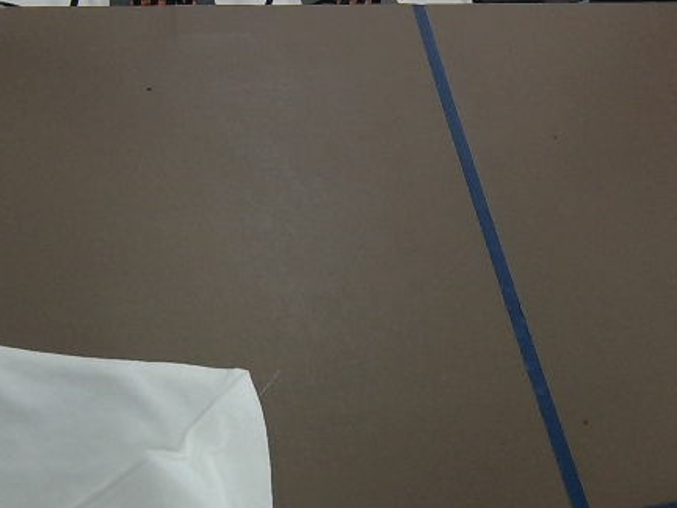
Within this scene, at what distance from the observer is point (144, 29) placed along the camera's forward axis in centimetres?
51.9

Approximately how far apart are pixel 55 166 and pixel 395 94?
0.801 feet

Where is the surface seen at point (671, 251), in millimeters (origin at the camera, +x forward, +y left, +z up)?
(515, -229, 1)

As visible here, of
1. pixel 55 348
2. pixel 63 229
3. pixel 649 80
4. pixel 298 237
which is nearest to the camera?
pixel 55 348

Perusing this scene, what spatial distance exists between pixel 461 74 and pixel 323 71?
0.11 metres

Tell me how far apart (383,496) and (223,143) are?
24.7 centimetres

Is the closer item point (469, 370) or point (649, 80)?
point (469, 370)

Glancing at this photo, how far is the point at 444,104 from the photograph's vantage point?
542mm

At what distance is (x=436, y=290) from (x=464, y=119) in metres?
0.15

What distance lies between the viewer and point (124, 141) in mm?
468

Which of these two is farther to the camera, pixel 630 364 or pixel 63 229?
pixel 630 364

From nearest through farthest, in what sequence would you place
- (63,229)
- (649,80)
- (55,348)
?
1. (55,348)
2. (63,229)
3. (649,80)

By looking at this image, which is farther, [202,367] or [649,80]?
[649,80]

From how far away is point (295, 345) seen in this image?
0.42m

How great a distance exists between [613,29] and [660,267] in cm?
22.7

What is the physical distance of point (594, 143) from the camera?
552mm

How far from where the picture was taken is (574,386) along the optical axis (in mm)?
447

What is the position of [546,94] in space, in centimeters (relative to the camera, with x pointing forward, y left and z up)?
(56.8, -15.7, 12.1)

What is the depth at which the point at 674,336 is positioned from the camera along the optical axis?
0.48 metres

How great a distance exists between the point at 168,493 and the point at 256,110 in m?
0.27

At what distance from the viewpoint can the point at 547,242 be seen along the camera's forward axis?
498 millimetres

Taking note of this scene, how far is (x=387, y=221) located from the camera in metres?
0.48

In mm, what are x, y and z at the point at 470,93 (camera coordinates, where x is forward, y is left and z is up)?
(553, -98, 120)
